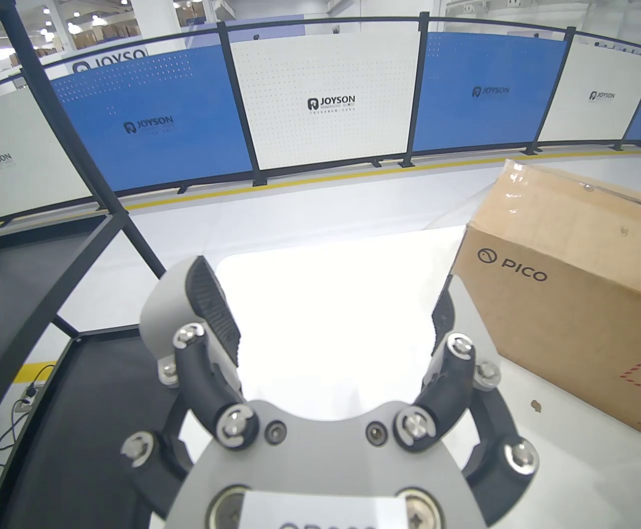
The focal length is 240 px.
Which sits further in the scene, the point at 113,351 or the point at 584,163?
the point at 584,163

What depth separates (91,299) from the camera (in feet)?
4.202

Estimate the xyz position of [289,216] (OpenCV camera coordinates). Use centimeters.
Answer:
(-28.8, -36.8, 183.6)

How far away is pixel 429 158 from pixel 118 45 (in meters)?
2.745

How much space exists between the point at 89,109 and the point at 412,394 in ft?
8.862

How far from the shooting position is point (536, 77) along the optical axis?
6.609 ft

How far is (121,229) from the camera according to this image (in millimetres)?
448

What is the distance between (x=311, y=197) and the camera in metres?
2.031

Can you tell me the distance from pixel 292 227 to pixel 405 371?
1514 millimetres

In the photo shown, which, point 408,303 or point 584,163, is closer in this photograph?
point 408,303

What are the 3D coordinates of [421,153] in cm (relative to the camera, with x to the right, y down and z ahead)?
(96.3, -112.6, 241.1)

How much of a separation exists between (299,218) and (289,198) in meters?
0.335

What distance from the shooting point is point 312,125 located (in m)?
2.058

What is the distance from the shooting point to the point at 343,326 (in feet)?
1.166

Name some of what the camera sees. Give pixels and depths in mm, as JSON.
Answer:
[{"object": "box", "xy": [546, 281], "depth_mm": 218}]

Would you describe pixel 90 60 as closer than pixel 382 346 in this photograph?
No

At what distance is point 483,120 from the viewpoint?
2.258m

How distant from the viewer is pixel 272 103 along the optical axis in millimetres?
1884
